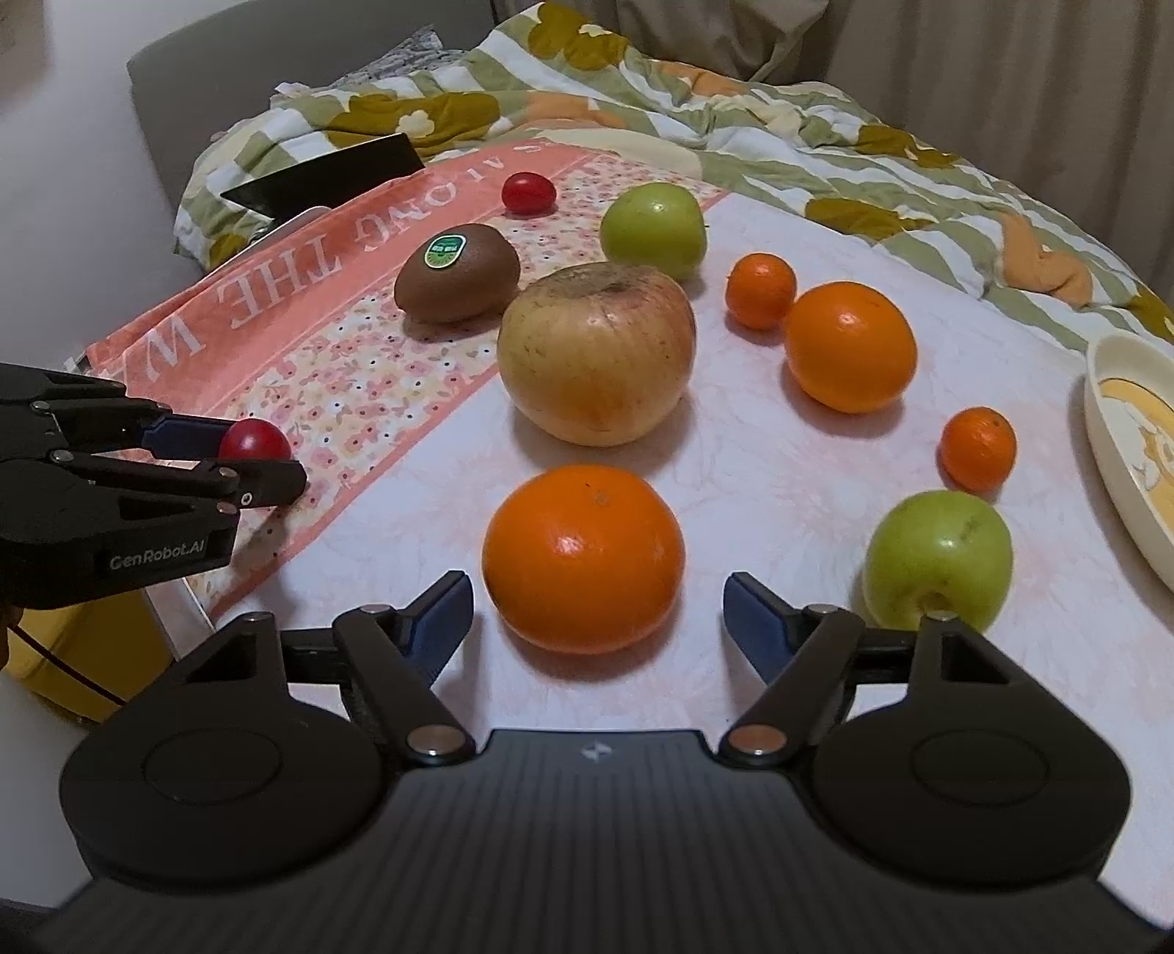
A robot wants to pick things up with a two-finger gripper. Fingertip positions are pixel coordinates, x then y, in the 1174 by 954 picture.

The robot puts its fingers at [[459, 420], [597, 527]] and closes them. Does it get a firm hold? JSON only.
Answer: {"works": false, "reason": "finger_hits_object"}

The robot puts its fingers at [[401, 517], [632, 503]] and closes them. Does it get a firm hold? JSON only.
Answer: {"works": false, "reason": "finger_hits_object"}

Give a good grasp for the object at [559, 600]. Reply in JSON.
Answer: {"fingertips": [[459, 588], [710, 567]]}

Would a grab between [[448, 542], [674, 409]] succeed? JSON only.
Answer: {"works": false, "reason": "finger_hits_object"}

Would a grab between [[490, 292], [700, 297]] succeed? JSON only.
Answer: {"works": false, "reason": "slips"}

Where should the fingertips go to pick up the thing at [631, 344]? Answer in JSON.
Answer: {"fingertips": [[473, 367], [717, 361]]}

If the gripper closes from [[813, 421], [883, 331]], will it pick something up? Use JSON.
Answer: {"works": true}

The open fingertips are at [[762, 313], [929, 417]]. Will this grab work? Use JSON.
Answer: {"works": true}

